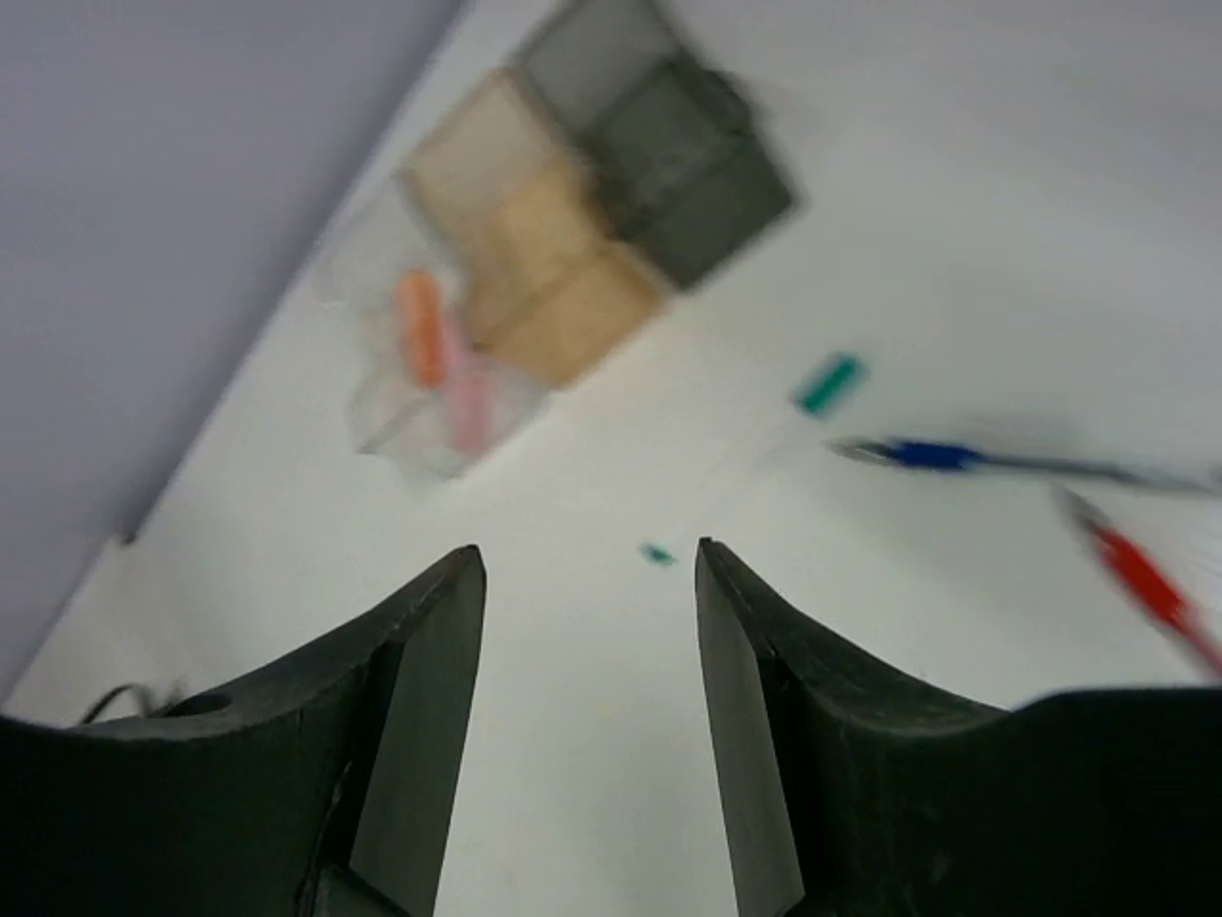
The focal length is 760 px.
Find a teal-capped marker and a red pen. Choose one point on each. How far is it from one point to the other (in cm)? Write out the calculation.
Teal-capped marker: at (842, 371), depth ≈ 31.7 cm
Red pen: at (1135, 572), depth ≈ 23.8 cm
Offset in the image plane ≈ 10.1 cm
Depth offset = 31.7 - 23.8 = 7.9 cm
Distance = √(offset in the image plane² + depth offset²) = √(10.1² + 7.9²) = 12.8 cm
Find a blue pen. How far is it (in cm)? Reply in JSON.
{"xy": [902, 453], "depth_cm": 29.0}
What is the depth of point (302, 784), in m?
0.062
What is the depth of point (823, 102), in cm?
36.3
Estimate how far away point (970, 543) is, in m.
0.272
